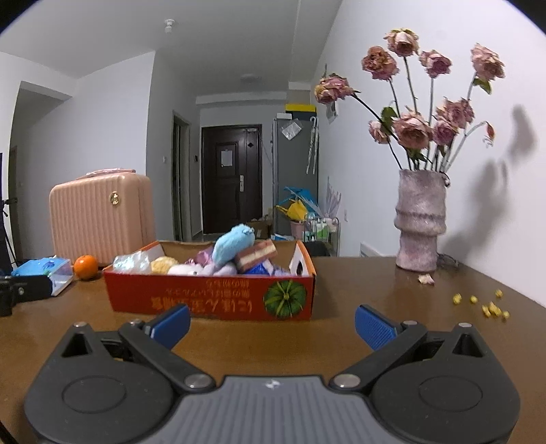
Exceeds 0.67 inches in width: the blue plush at pixel (x=239, y=238)? Yes.
The length of the blue plush at pixel (x=239, y=238) is what? Reply in plain English. Best guess, 3.3 inches.
If I drew a straight line from the pink ribbed case at pixel (x=101, y=214) to the orange-edged cardboard box at pixel (x=234, y=298), how long would it be? Reply in plain English. It comes to 16.7 inches.
